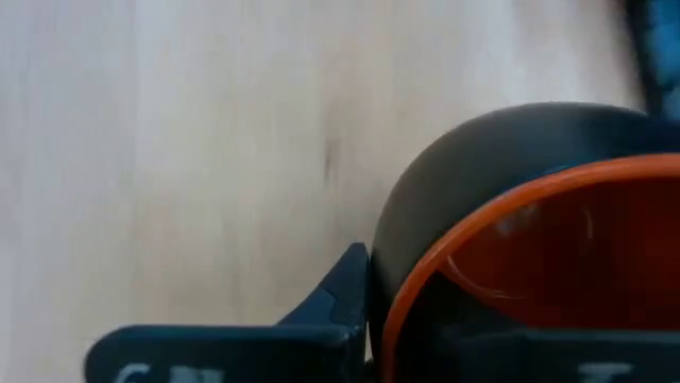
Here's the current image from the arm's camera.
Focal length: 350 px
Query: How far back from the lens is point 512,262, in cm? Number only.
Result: 13.0
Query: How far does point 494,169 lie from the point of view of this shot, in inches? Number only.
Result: 2.9
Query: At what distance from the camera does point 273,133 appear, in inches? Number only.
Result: 7.5
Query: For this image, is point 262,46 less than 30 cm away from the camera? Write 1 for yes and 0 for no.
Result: 1
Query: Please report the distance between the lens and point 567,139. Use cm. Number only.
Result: 7.1
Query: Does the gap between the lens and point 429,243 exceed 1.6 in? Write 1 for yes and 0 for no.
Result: 1
